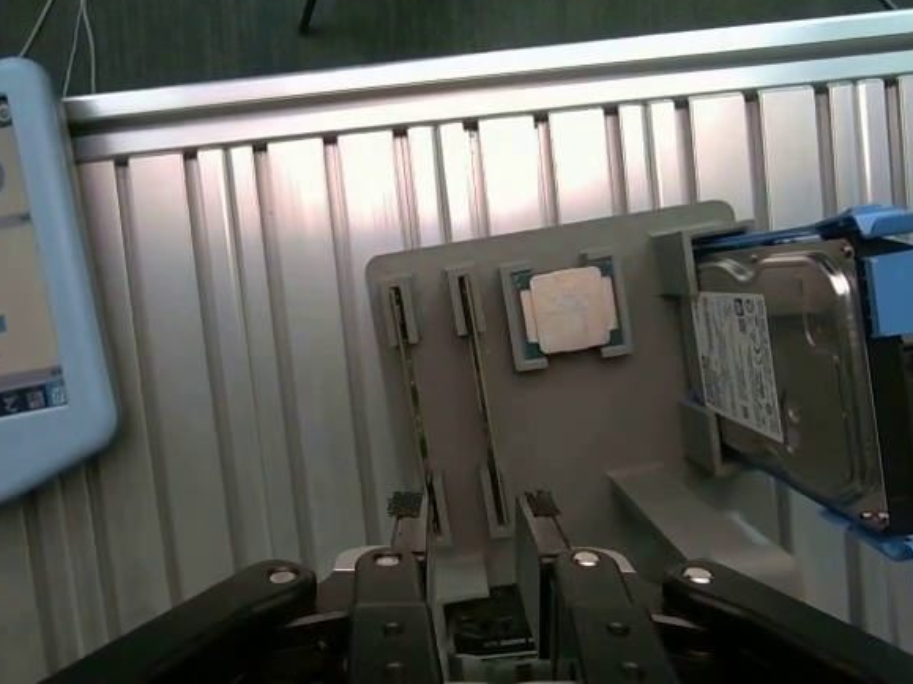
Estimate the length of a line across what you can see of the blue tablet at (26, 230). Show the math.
Actual size ≈ 22.6 cm
Opposite edges: (26, 59), (26, 490)
Apparent size = 490 - 59 = 431 px
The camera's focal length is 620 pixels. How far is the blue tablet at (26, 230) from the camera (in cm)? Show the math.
Depth = focal length × actual size / apparent size = 620 × 22.6 / 431 = 32.5 cm
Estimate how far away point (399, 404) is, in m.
0.350
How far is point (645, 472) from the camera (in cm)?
34.6
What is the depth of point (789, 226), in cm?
35.0
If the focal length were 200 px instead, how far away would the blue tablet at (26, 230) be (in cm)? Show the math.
Depth = focal length × actual size / apparent size = 200 × 22.6 / 431 = 10.5 cm
